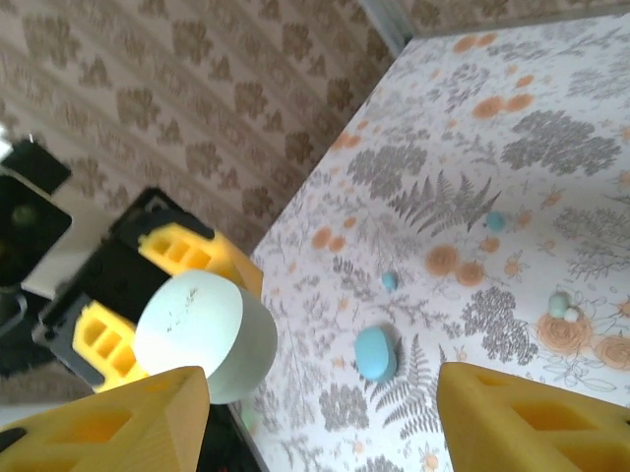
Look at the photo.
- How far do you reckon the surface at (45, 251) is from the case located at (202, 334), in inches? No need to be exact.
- 4 inches
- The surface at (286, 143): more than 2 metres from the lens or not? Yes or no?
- no
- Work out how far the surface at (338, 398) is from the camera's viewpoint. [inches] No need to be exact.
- 17 inches
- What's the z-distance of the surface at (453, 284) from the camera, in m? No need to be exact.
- 0.43 metres
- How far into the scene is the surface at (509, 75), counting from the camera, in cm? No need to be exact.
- 54 centimetres
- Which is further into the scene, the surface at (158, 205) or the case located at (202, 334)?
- the surface at (158, 205)
